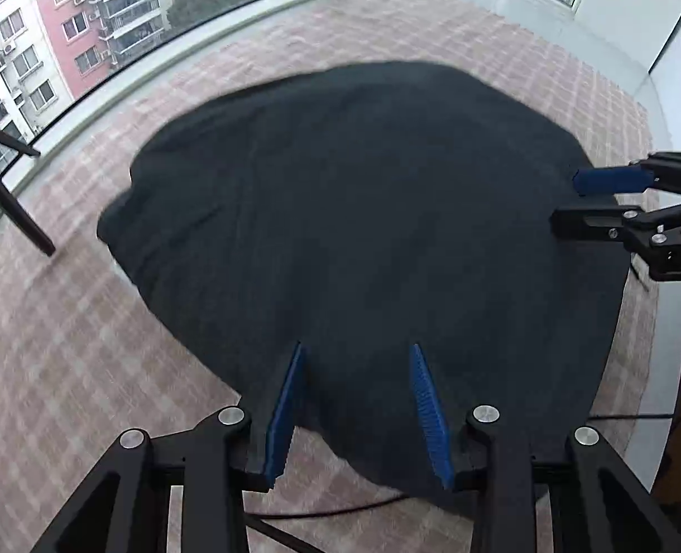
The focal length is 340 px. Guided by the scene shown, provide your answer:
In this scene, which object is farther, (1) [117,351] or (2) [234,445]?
(1) [117,351]

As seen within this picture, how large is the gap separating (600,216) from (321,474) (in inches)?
8.91

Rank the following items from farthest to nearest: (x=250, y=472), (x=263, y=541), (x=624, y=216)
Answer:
(x=263, y=541)
(x=624, y=216)
(x=250, y=472)

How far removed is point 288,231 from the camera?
6.23 inches

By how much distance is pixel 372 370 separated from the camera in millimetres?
139

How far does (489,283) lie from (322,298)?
0.078 metres

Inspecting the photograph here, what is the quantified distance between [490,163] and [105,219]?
22.2cm

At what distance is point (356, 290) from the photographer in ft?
0.493

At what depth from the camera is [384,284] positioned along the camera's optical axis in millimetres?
150

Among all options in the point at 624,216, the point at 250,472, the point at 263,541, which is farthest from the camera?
the point at 263,541

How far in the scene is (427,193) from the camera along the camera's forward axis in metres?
0.167

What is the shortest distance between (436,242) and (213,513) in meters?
0.142

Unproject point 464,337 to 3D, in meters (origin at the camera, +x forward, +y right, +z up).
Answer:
(0.143, 0.054, -0.027)

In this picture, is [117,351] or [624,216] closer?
[624,216]

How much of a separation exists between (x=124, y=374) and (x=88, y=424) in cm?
5.9

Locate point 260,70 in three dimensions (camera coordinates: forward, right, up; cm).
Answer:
(38.0, -10.8, 26.5)

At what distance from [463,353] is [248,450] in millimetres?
103

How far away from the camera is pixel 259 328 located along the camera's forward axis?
144mm

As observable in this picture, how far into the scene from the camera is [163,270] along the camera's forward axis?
15.2 cm

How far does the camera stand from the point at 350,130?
7.16 inches

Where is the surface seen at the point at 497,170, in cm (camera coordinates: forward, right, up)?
(17.6, 9.0, 6.0)

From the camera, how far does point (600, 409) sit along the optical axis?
218 millimetres

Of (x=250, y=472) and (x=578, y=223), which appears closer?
(x=250, y=472)
